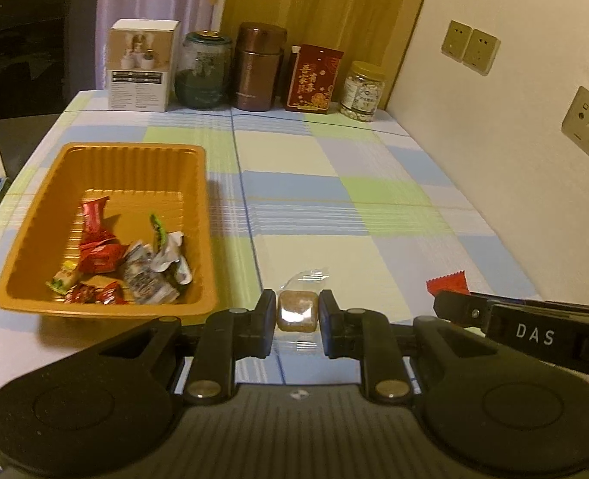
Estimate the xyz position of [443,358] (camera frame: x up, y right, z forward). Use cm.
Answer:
(-3.0, 3.7, 7.0)

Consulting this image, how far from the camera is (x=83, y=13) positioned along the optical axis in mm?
603

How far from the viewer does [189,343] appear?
91 mm

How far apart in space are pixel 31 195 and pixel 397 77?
36.22 inches

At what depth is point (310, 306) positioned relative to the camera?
0.451 ft

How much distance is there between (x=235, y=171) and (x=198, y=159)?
0.111 meters

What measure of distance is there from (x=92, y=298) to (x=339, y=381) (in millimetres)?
266

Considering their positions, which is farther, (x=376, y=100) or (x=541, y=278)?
(x=376, y=100)

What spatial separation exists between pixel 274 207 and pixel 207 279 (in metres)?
0.215

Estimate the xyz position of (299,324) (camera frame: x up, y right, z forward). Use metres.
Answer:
(-0.036, 0.002, 0.135)

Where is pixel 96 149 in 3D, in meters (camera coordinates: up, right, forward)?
(0.119, -0.275, 0.373)

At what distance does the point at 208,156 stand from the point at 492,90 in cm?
57.6

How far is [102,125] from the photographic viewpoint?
0.524 m

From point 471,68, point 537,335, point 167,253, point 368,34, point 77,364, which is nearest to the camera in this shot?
point 77,364

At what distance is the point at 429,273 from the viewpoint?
0.434m

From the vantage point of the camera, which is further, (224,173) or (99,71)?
(99,71)

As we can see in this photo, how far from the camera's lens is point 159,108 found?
599 mm

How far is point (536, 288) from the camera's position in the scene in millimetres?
458

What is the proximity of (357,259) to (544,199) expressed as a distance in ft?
1.196

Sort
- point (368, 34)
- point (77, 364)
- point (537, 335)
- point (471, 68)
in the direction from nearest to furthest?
point (77, 364) → point (537, 335) → point (471, 68) → point (368, 34)

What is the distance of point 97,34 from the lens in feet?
3.532

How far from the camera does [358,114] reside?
76.1 centimetres

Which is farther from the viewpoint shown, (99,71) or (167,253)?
(99,71)
